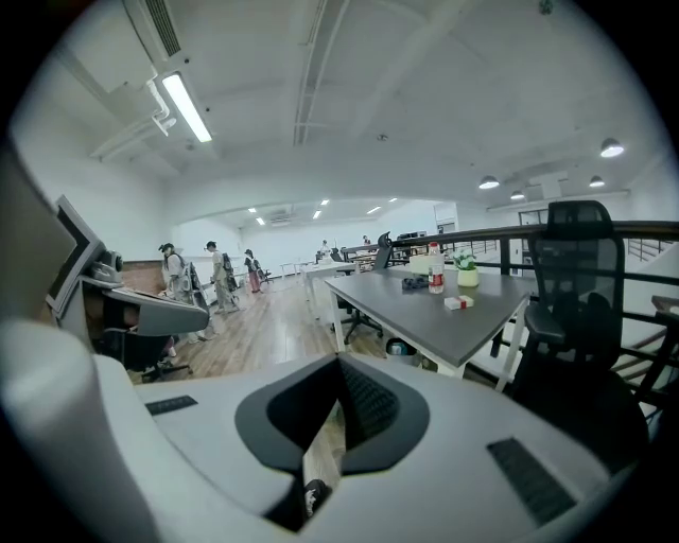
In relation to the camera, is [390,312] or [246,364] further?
[246,364]

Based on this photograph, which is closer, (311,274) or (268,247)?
(311,274)

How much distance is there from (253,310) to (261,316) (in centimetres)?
57.2

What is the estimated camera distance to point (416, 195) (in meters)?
3.308

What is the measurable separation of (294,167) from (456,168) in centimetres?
383.5

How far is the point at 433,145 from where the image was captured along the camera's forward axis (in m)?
2.570

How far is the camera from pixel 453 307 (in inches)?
17.71

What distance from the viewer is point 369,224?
515.0 centimetres

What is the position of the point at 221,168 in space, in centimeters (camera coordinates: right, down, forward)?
(-214.4, -190.1, 224.1)

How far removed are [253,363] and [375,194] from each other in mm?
3473

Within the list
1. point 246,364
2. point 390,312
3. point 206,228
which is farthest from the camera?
point 206,228

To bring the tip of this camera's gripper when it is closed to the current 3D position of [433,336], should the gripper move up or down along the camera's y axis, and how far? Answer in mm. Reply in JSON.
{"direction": "down", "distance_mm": 107}

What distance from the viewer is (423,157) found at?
286.0 centimetres

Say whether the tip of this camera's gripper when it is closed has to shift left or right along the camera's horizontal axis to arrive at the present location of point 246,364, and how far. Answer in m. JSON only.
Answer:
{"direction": "left", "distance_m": 0.935}

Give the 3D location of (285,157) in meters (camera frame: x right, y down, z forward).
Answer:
(-0.954, -2.077, 2.474)

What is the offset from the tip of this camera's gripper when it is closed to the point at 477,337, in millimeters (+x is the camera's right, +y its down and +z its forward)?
(330, 100, 181)

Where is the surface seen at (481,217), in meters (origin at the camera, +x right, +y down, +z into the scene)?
(4.488, -1.705, 3.939)

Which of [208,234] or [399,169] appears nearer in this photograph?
[399,169]

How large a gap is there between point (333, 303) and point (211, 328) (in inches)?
101.38

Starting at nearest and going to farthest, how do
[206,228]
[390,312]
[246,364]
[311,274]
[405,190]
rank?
[390,312]
[246,364]
[311,274]
[405,190]
[206,228]

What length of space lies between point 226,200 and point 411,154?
3803 millimetres

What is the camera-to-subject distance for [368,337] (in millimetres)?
1624

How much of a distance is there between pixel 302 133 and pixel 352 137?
932 millimetres

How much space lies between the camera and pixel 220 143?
75.33 inches

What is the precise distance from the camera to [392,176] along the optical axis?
2995mm

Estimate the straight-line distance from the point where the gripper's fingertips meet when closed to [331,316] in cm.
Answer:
231.1

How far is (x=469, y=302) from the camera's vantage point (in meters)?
0.434
